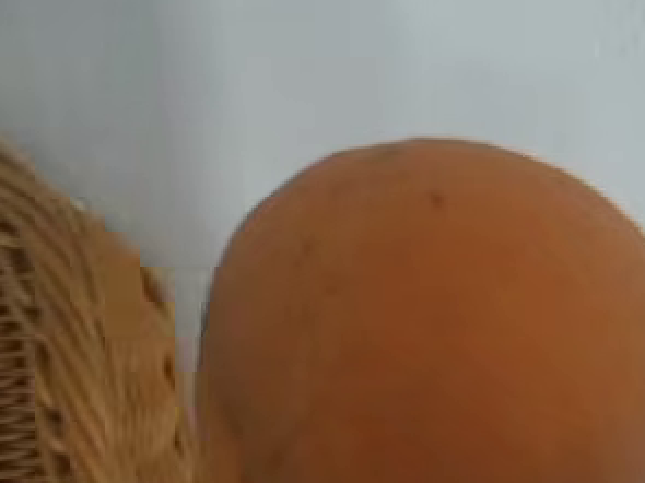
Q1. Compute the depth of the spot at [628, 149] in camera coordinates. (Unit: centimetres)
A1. 27.0 centimetres.

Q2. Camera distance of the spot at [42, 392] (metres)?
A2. 0.219 metres.

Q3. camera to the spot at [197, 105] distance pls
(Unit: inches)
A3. 11.9 inches.

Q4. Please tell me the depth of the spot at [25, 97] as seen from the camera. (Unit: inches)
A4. 12.6 inches.

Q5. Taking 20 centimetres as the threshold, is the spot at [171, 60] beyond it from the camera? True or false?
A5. True.

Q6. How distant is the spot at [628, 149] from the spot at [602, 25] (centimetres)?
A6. 3.1 centimetres.

